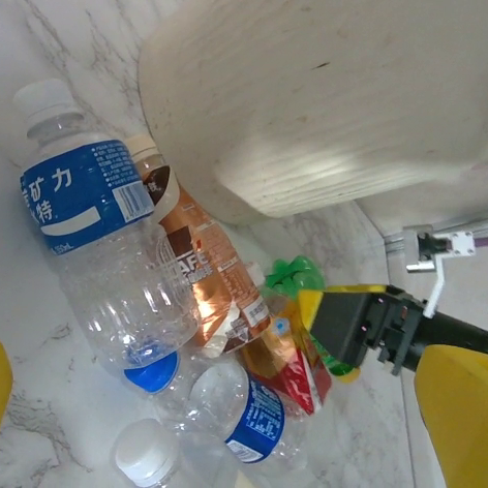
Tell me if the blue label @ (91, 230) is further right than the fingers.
No
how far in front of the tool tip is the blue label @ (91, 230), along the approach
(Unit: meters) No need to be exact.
Roughly 0.11 m ahead of the tips.
